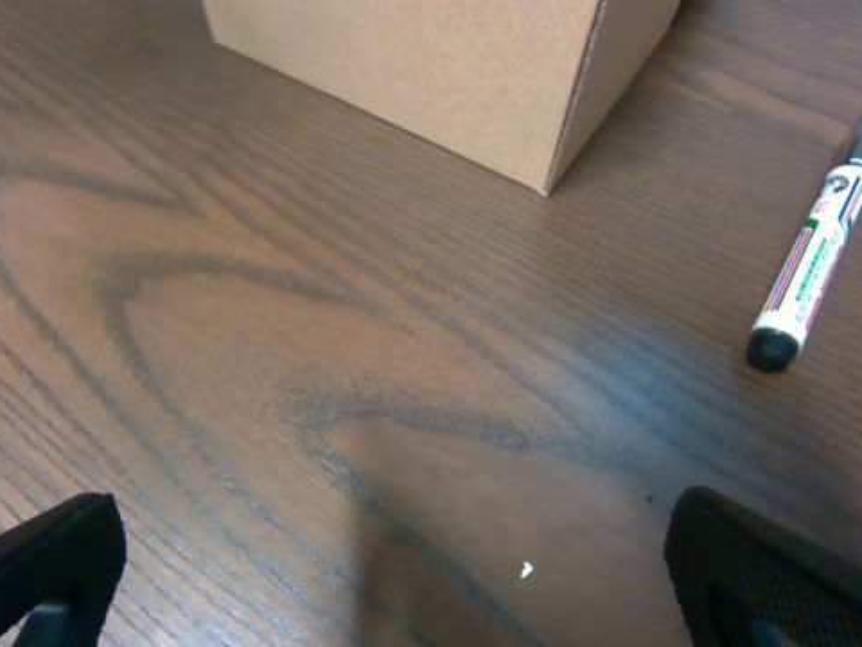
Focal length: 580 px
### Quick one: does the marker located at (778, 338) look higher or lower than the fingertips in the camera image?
Higher.

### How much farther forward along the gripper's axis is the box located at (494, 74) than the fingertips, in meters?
0.155 meters.

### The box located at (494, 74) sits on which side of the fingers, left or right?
Right.

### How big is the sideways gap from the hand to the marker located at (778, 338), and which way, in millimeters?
Right by 129 millimeters.

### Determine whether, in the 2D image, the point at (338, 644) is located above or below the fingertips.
Below.

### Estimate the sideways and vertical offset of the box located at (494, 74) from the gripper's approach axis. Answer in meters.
Right by 0.037 meters, up by 0.065 meters.

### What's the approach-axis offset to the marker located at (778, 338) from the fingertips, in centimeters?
10.1 centimeters.

